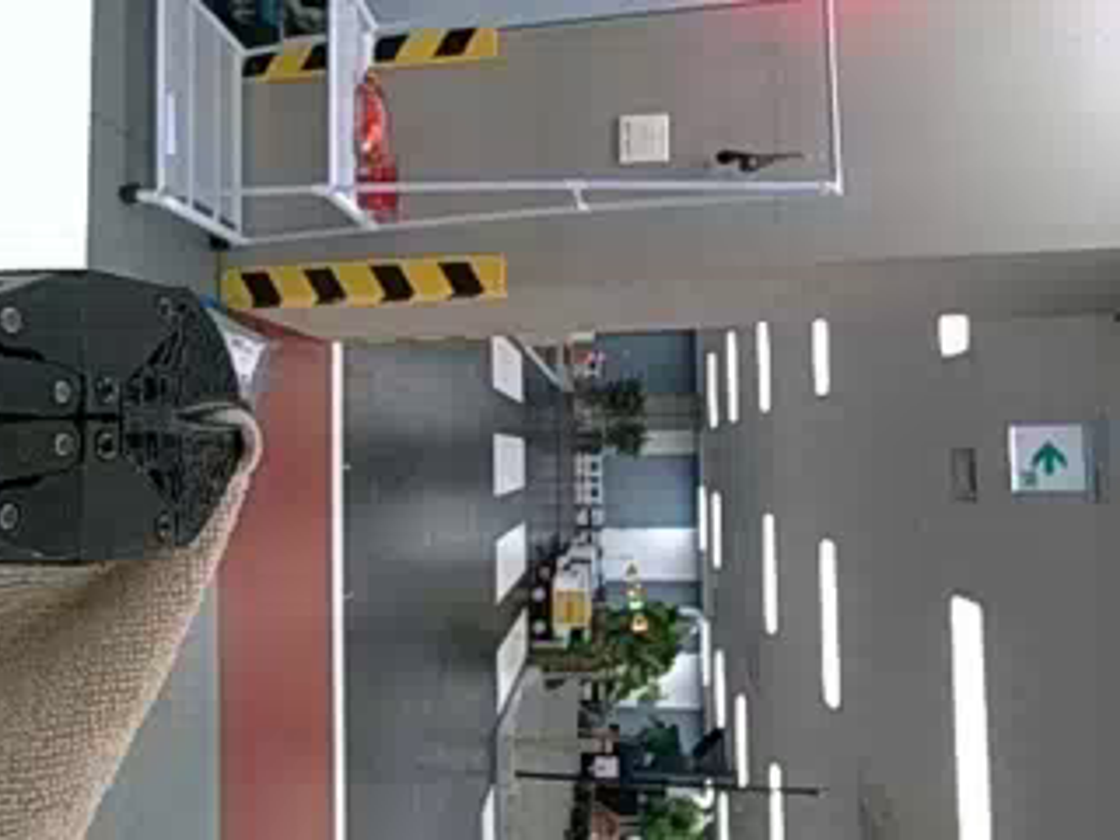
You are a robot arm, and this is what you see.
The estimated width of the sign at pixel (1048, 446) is 24.3 cm.
